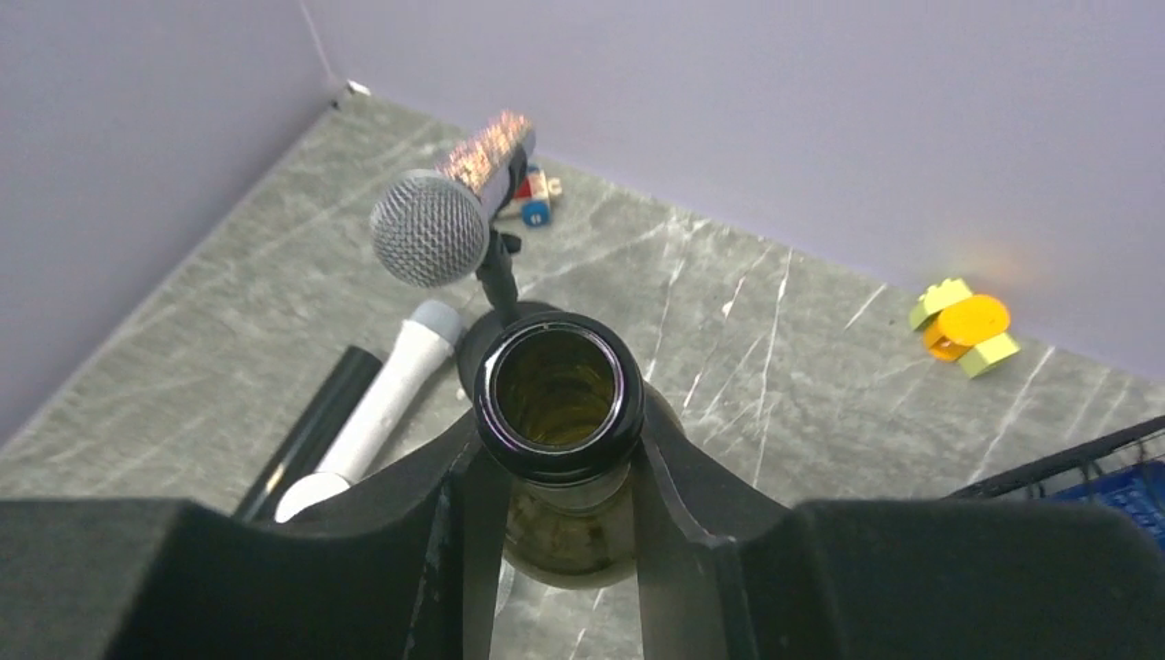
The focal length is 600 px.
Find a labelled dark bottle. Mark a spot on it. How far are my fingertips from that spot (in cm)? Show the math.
Where the fingertips would meet: at (570, 402), depth ≈ 14.9 cm
Labelled dark bottle: at (559, 388), depth ≈ 12.4 cm
Forward = object depth - fingertip depth = 12.4 - 14.9 = -2.5 cm
Right of the fingertips ≈ -0.1 cm
Down from the fingertips ≈ -0.6 cm
Total distance = √(forward² + right² + down²) = √((-2.5)² + (-0.1)² + (-0.6)²) = 2.6 cm
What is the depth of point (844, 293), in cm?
56.1
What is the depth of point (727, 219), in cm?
60.1
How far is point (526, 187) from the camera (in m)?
0.579
